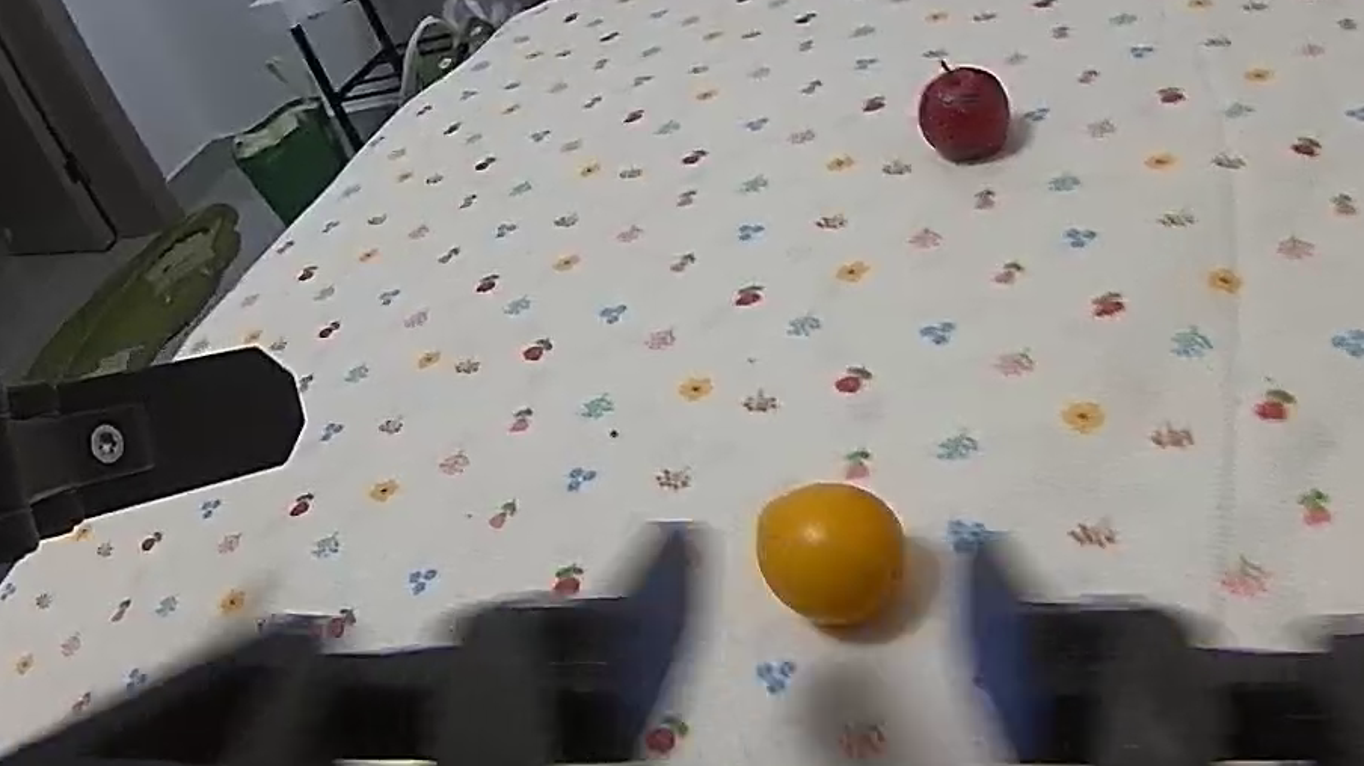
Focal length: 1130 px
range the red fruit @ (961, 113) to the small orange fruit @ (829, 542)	5.6 in
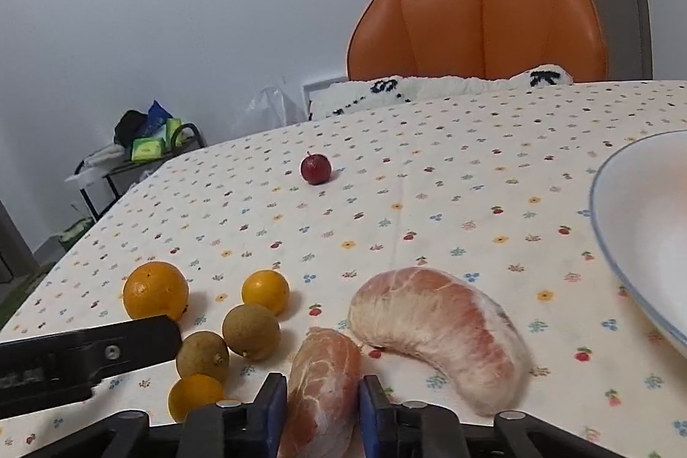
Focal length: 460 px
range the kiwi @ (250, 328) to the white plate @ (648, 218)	7.9 in
